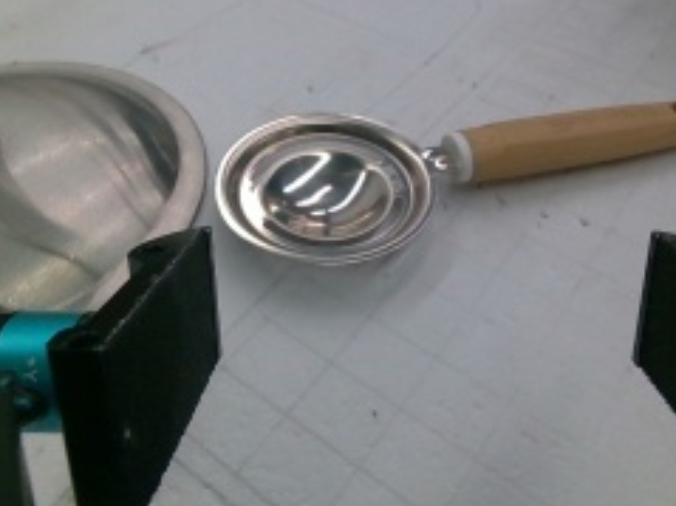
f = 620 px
If you stretched a string from the scoop at column 326, row 187 straight to the surface at column 151, row 24, how long would it be?
14.4 centimeters
How far is the surface at column 434, row 38 from me, looking through this camera?
28.8 centimeters
Please tell me the depth of the scoop at column 326, row 187 as seen from the camera.
20.9 centimeters
